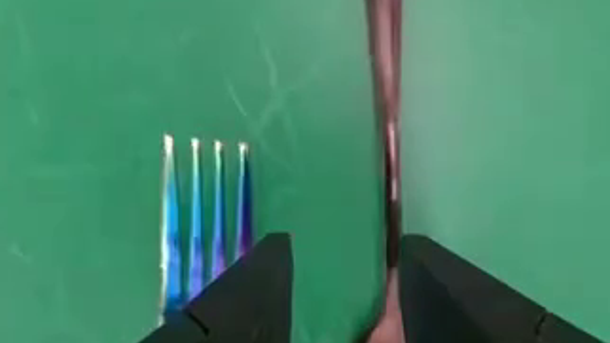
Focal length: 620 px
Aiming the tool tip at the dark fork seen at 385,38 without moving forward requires 1.9 centimetres right and 2.5 centimetres up.
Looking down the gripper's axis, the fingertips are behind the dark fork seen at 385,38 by 8.5 centimetres.
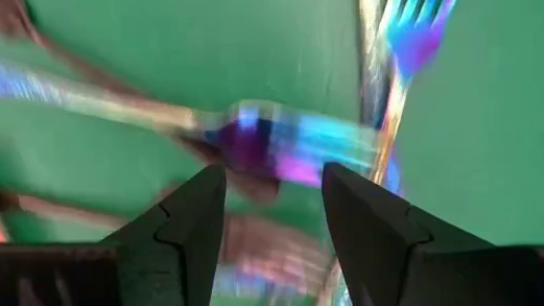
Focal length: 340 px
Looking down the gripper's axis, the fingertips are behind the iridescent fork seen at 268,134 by 5.0 centimetres.
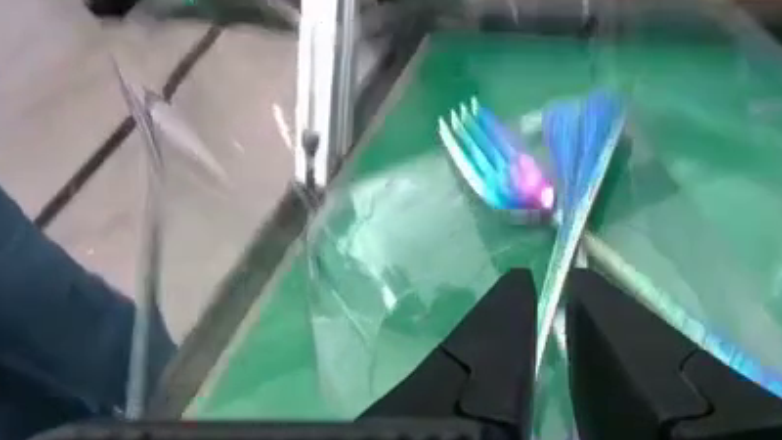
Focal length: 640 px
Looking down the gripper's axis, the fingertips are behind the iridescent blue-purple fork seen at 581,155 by 14.0 centimetres.
